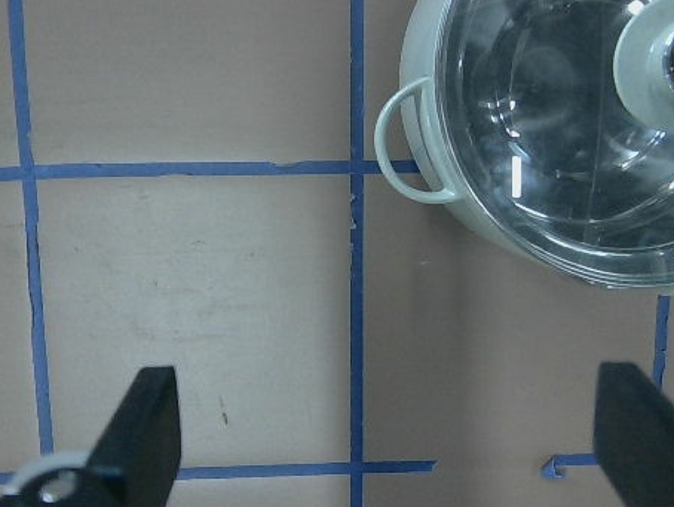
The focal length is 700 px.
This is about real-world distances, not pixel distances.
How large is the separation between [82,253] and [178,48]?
0.164 m

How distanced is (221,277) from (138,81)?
0.502 ft

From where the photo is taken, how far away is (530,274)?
0.528 metres

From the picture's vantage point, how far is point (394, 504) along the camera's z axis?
1.835 feet

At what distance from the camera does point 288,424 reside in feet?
1.776

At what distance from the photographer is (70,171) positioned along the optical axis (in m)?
0.495

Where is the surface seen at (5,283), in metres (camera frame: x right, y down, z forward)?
(-0.242, 0.022, 0.508)

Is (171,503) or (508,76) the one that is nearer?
(508,76)

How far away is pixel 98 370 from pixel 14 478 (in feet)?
0.356

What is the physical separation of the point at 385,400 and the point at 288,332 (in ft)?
0.302

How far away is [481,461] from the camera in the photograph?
556 millimetres

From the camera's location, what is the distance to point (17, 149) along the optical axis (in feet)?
1.607

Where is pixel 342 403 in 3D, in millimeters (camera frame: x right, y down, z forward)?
(4, 115, 540)

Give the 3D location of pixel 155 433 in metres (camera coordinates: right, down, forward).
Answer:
(-0.033, 0.033, 0.129)

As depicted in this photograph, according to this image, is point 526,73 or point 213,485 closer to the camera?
point 526,73

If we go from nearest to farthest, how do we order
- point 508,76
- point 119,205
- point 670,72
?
point 670,72 → point 508,76 → point 119,205

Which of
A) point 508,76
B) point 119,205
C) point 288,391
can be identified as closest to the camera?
point 508,76

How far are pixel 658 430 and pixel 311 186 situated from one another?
403mm

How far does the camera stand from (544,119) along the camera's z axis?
0.425 meters

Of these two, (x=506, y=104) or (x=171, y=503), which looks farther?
(x=171, y=503)

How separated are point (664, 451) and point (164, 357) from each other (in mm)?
451

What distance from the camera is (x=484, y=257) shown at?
0.523 m

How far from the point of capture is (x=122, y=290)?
514 mm
